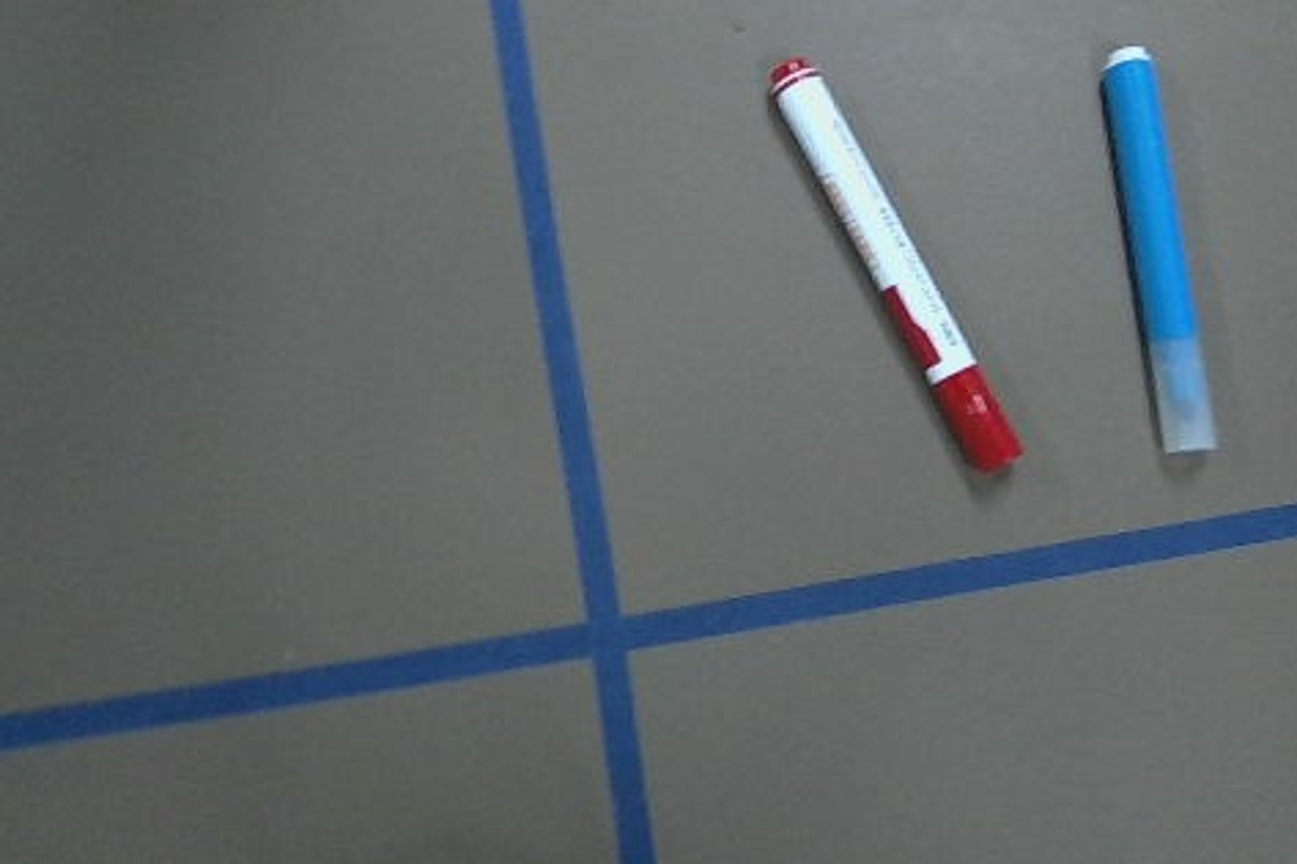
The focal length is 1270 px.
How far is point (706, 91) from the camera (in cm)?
40.8
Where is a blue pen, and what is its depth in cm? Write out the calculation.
Location: (1128, 80)
Opposite edges: (1124, 47), (1189, 451)
Span in pixels = sqrt((1189 - 1124)^2 + (451 - 47)^2) = 409 px
Actual span ≈ 12.9 cm
Distance = focal length * actual span / span in pixels = 1270 * 12.9 / 409 = 40.1 cm
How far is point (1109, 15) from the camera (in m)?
0.426
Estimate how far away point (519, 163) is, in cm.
39.7
